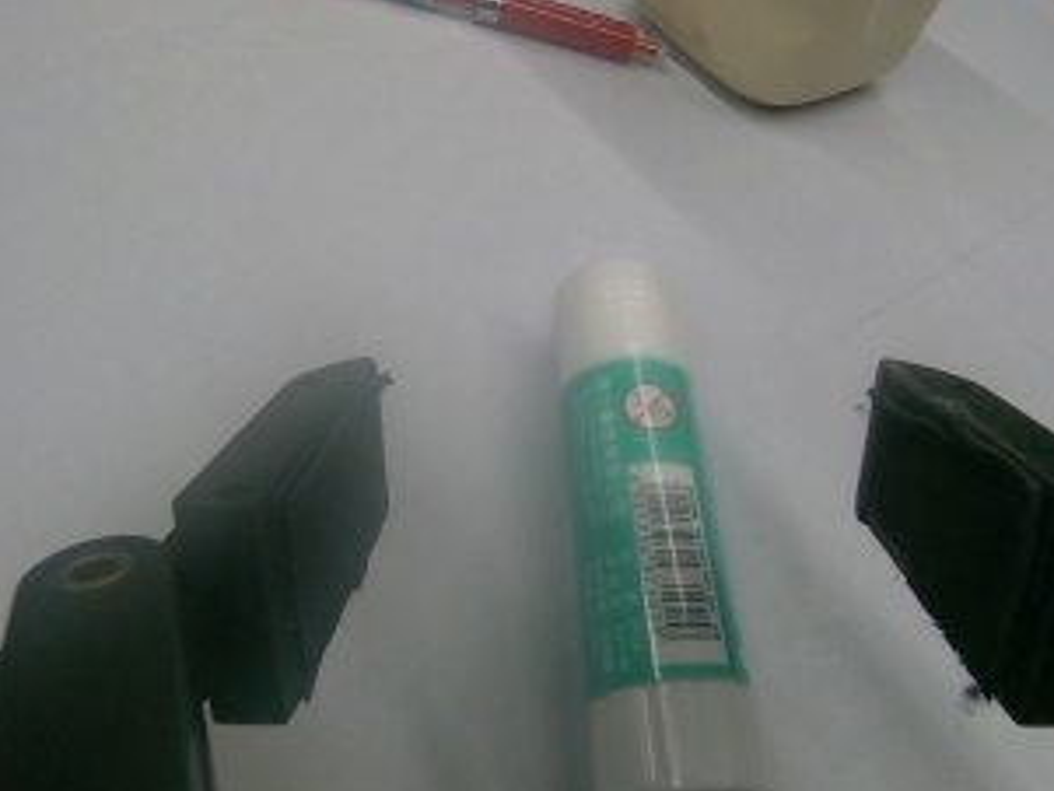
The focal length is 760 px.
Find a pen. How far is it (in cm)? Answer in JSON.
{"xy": [519, 22], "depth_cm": 23.8}
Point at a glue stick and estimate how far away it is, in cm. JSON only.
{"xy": [674, 747], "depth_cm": 10.3}
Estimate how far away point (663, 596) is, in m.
0.113
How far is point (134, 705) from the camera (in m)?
0.051
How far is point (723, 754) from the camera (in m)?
0.103
